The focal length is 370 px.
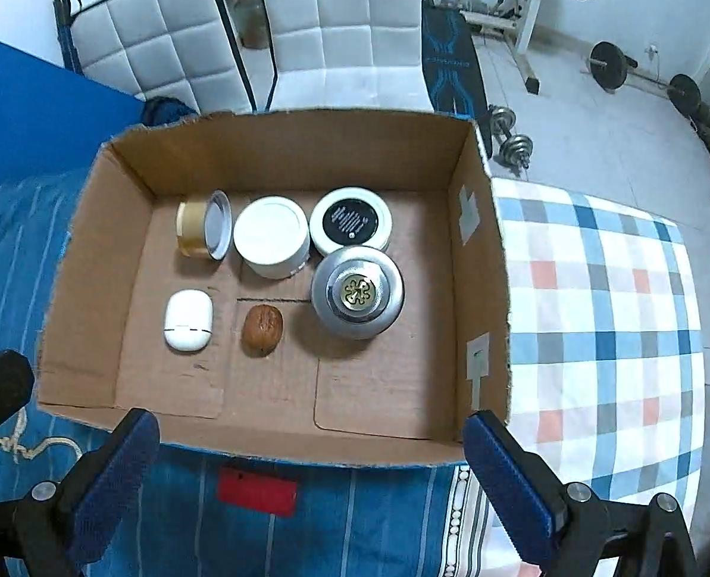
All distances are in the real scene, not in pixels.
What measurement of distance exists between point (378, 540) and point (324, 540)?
0.048m

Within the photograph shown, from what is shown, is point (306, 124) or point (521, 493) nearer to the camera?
point (521, 493)

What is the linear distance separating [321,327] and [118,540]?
1.029 ft

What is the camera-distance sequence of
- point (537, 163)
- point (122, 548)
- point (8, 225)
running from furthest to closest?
point (537, 163) → point (8, 225) → point (122, 548)

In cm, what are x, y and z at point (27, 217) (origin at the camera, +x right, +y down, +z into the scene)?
(-45.9, -11.1, 35.8)

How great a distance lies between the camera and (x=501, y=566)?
25.0 centimetres

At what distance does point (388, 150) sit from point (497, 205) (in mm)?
119

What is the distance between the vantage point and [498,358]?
22.7 centimetres

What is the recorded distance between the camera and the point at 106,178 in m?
0.287

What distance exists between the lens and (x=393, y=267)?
0.275 meters

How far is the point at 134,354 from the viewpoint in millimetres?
315

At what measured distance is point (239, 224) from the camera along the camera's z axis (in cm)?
32.0

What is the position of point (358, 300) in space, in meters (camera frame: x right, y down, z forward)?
(0.003, 0.009, 0.270)

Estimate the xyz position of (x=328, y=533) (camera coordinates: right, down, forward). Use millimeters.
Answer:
(-17, 212, 267)

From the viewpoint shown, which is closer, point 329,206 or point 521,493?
point 521,493

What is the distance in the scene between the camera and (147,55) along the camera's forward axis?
645mm

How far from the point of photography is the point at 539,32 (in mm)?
1603

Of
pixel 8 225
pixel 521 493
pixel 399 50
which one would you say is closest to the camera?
pixel 521 493

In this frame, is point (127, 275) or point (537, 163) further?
point (537, 163)

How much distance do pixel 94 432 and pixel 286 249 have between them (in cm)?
27.8

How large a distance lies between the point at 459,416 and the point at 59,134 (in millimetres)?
846

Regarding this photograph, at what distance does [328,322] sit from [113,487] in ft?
0.701

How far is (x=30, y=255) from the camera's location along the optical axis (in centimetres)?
34.4
